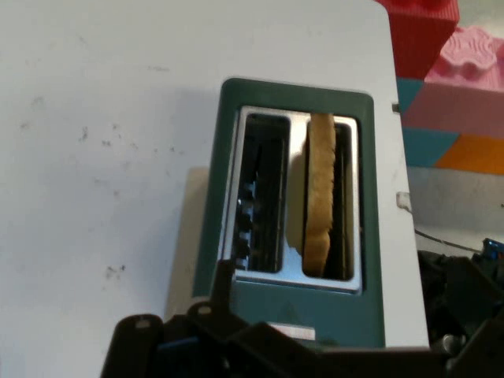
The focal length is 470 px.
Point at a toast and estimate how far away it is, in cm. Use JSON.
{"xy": [319, 193], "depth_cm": 28.6}
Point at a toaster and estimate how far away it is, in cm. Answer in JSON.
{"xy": [291, 316], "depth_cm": 29.6}
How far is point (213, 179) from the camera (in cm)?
34.3
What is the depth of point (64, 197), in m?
0.493
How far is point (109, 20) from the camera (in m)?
0.617
